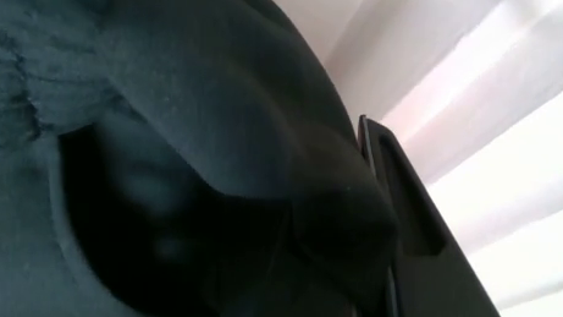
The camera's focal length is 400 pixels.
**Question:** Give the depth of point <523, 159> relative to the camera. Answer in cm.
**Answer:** 59.4 centimeters

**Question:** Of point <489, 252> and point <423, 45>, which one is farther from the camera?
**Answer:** point <489, 252>

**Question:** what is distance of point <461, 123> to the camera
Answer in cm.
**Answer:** 58.8 centimeters

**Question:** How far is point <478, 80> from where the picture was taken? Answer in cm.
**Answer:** 52.0 centimeters

